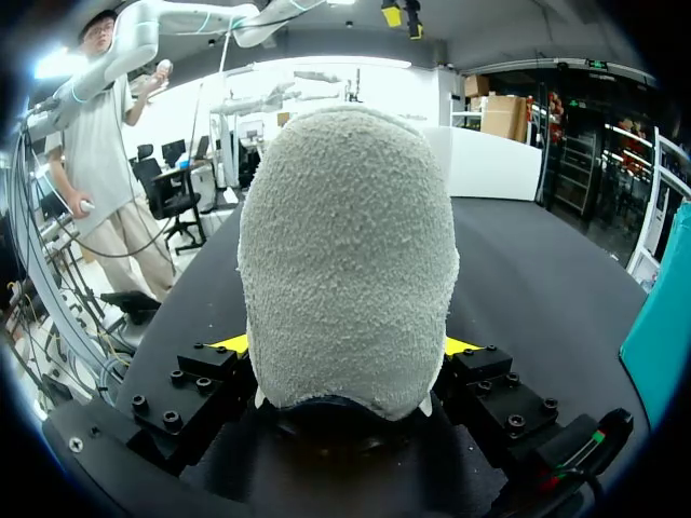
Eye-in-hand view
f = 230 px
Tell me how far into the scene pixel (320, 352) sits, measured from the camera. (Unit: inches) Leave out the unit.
2.3
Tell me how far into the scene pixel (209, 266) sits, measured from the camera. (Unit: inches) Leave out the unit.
8.5
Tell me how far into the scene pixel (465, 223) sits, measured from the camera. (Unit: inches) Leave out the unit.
11.8
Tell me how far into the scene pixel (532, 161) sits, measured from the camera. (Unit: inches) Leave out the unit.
15.2
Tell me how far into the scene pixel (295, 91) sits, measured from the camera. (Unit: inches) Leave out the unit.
70.9
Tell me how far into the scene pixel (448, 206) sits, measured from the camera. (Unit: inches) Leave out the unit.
2.5
